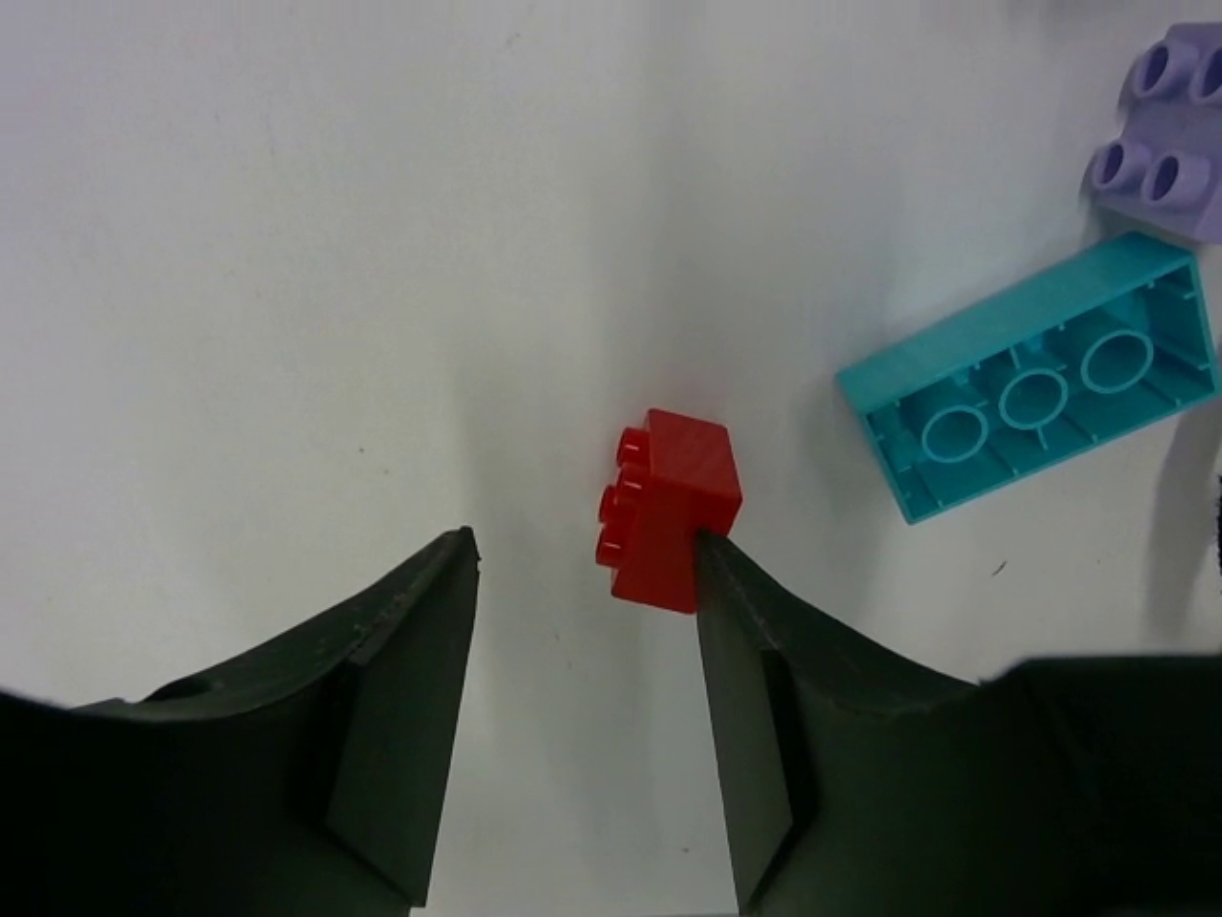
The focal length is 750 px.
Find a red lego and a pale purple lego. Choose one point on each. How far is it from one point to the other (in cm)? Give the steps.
Red lego: pixel (676, 488), depth ~ 14.4 cm
Pale purple lego: pixel (1156, 172), depth ~ 12.5 cm
Gap across the image ~ 9.6 cm
Depth gap = 14.4 - 12.5 = 1.9 cm
Straight-line distance = sqrt(gap across the image**2 + depth gap**2) = sqrt(9.6**2 + 1.9**2) = 9.8 cm
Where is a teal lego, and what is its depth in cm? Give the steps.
Position in the image: (1093, 348)
Edge pixels: (1004, 291), (1074, 454)
Size in the image = sqrt((1074 - 1004)**2 + (454 - 291)**2) = 177 px
Physical size ~ 3.6 cm
Distance = focal length * physical size / size in the image = 750 * 3.6 / 177 = 15.3 cm
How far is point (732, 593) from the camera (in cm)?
10.9
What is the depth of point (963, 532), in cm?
18.7
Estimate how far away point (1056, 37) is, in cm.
13.3
